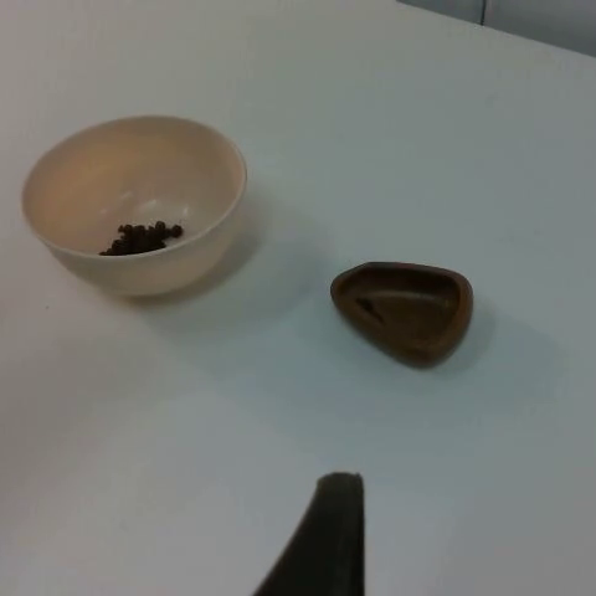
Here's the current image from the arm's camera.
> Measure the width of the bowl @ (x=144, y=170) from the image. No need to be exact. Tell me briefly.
Looks like 139 mm.
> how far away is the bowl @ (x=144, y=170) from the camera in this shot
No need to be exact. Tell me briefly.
The bowl @ (x=144, y=170) sits about 563 mm away.
